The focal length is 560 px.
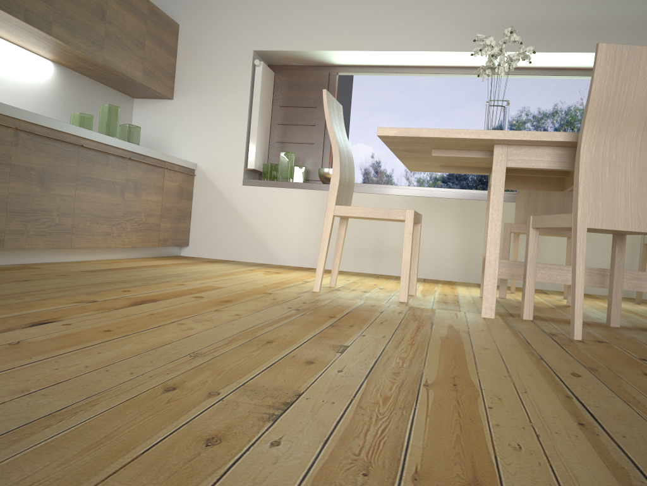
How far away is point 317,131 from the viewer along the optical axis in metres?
4.98

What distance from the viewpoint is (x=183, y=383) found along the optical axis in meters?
1.04

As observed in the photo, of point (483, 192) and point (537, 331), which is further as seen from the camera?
point (483, 192)

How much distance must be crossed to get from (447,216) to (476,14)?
5.19ft

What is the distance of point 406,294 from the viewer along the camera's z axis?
2.65 meters

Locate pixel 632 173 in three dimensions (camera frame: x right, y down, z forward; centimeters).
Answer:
(109, -19, 198)

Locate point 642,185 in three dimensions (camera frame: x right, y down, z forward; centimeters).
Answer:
(112, -14, 197)

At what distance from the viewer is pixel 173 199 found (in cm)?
448

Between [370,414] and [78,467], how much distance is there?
1.53 feet

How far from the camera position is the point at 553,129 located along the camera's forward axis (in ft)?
15.1

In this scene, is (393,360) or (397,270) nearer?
(393,360)

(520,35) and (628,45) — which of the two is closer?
(628,45)

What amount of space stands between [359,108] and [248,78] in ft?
3.27

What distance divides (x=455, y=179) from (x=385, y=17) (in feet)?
4.75

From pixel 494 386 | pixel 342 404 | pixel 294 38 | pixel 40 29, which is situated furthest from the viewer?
pixel 294 38

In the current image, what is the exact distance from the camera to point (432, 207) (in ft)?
14.4

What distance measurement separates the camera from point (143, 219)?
408cm

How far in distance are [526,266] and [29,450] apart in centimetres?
208

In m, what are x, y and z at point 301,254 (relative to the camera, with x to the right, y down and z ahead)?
(-0.18, 0.23, 4.60)

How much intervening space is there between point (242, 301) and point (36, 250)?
1.58 metres

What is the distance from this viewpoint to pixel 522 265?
2.73 meters

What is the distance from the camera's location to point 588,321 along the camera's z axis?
2479mm

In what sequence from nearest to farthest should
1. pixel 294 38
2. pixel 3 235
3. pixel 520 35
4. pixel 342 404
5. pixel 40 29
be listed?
pixel 342 404
pixel 3 235
pixel 40 29
pixel 520 35
pixel 294 38
